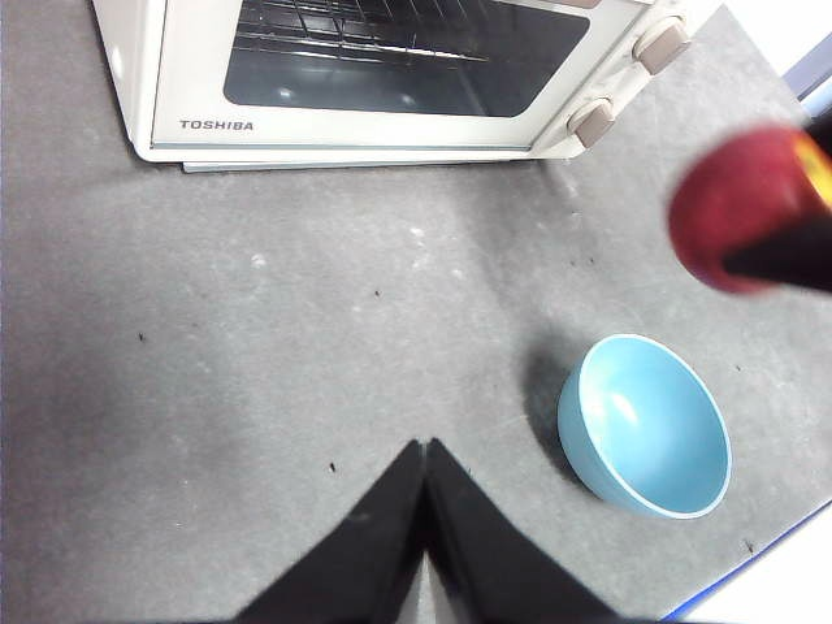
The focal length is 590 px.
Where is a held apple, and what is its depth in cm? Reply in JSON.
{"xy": [741, 200], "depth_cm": 22.7}
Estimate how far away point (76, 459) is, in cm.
27.9
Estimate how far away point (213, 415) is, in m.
0.316
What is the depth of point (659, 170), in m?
0.641
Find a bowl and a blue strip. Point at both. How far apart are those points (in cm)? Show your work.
Bowl: pixel (646, 424), depth ≈ 43.1 cm
Blue strip: pixel (713, 590), depth ≈ 40.5 cm
Difference across the image ≈ 11.4 cm
Depth difference = 43.1 - 40.5 = 2.6 cm
Straight-line distance = sqrt(difference across the image^2 + depth difference^2) = sqrt(11.4^2 + 2.6^2) = 11.7 cm
